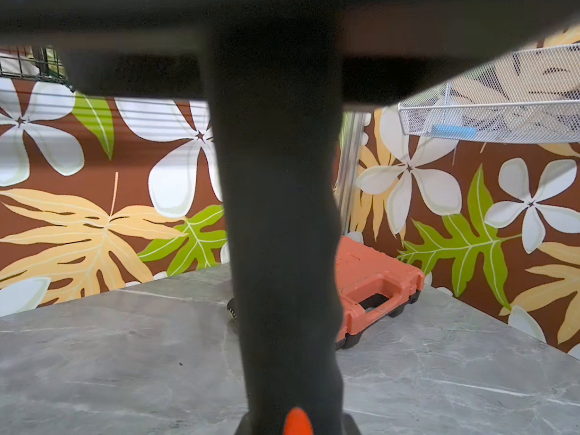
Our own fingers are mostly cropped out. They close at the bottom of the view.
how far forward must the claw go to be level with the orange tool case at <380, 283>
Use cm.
36.5 centimetres along the approach axis.
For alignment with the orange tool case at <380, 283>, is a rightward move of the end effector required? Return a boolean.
true
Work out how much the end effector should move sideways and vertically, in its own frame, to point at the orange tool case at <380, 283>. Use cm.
It's 13.4 centimetres right and 17.8 centimetres down in the gripper's frame.
